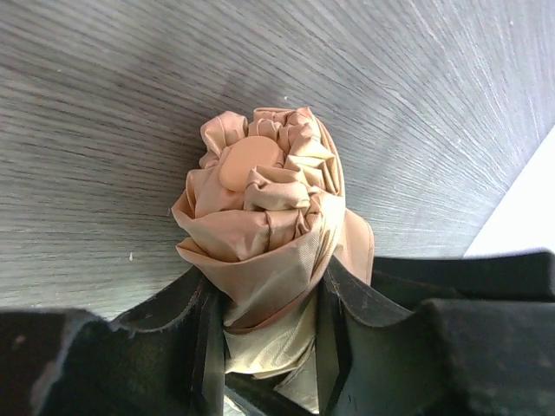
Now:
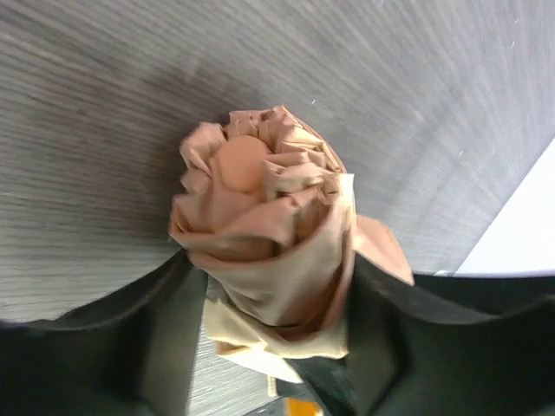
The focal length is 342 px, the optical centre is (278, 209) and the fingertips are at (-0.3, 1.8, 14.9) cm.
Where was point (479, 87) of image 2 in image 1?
[476, 70]
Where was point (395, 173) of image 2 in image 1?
[390, 167]
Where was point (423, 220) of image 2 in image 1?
[421, 212]
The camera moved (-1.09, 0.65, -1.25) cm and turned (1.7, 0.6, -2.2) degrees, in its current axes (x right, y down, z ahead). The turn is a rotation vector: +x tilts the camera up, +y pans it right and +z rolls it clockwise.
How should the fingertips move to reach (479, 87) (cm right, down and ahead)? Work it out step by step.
In image 1: (476, 70)
Lens distortion: small
Without the rotation = (476, 70) rotated by (-1.7, -0.6, 2.2) degrees = (474, 90)
Parallax in x = 474 − 479 = -5 px, too small to triangulate
Estimated depth ≈ 25.9 cm
Right of the camera ≈ 15.4 cm
Down from the camera ≈ -9.5 cm
Offset = (right, down, depth) − fingertips = (15.4, -9.5, 25.9) − (-0.3, 1.8, 14.9) = (15.7, -11.3, 11.0) cm
Between the fingers? no
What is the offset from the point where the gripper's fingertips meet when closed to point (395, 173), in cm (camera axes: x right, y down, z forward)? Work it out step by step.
In image 1: (390, 167)
Lens distortion: small
Without the rotation = (390, 167) rotated by (-1.7, -0.6, 2.2) degrees = (387, 182)
Parallax in y = 182 − 173 = 9 px, too small to triangulate
Estimated depth ≈ 24.2 cm
Right of the camera = (x − centre x) × depth ÷ focal length = (395 − 278) × 24.2 ÷ 342 = 8.3 cm
Down from the camera = (y − centre y) × depth ÷ focal length = (173 − 209) × 24.2 ÷ 342 = -2.5 cm
Offset = (right, down, depth) − fingertips = (8.3, -2.5, 24.2) − (-0.3, 1.8, 14.9) = (8.6, -4.3, 9.3) cm
Between the fingers? no
